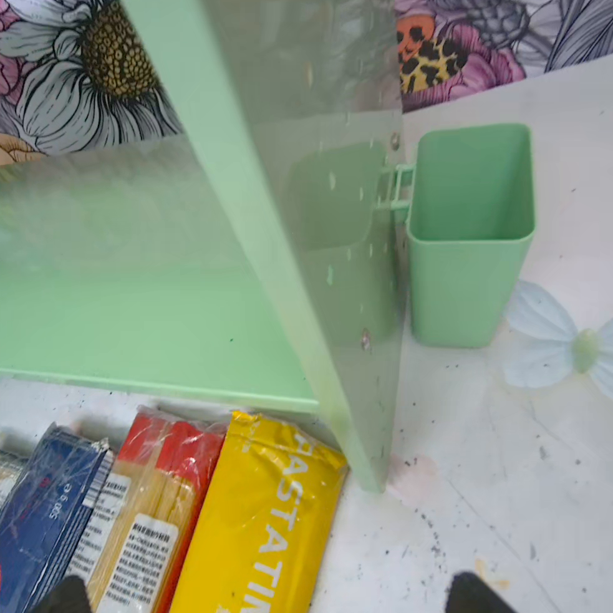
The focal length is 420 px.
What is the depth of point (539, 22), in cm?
40.0
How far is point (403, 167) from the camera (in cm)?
25.0
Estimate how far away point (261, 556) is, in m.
0.24
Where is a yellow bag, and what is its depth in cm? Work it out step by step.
Pixel: (252, 563)
Edges: (187, 557), (311, 596)
Apparent size = √((311 − 187)² + (596 − 557)²) = 130 px
True size ≈ 7.7 cm
Distance from the camera = focal length × true size ÷ apparent size = 420 × 7.7 ÷ 130 = 24.9 cm
